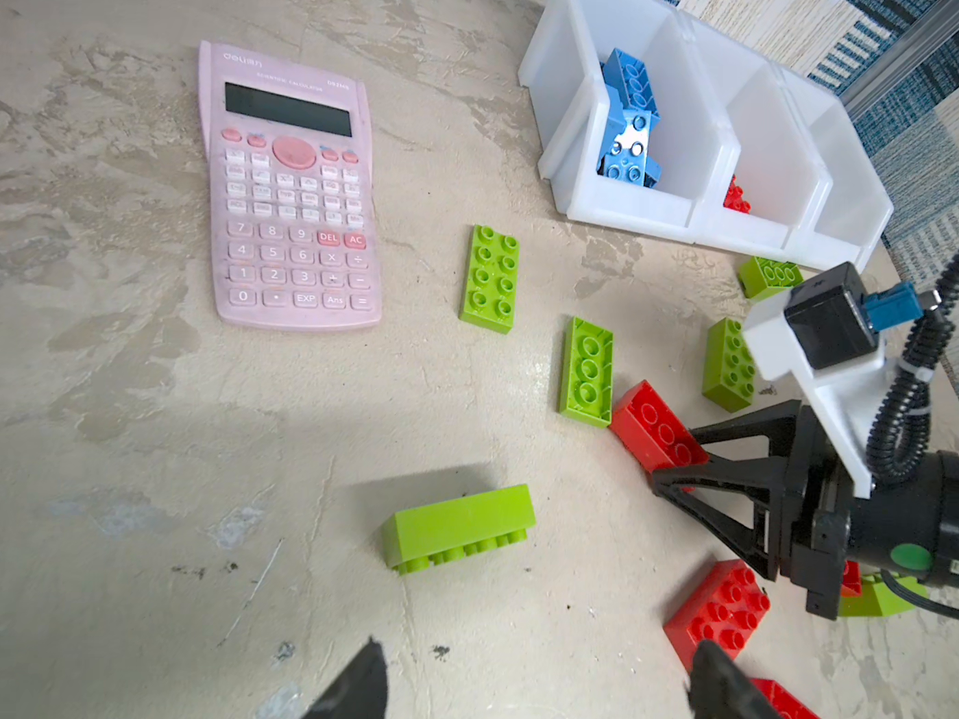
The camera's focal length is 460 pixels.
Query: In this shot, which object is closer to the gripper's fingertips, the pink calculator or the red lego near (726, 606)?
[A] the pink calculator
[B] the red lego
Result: B
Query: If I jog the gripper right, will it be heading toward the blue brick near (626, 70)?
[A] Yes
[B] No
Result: A
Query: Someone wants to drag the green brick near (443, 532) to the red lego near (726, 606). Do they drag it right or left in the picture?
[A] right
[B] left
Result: A
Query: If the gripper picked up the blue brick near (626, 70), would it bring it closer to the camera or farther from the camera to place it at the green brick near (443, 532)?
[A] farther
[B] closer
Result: B
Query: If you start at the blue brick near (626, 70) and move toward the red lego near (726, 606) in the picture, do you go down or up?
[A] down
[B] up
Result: A
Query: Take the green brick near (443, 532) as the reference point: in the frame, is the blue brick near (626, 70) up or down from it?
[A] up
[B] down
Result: A
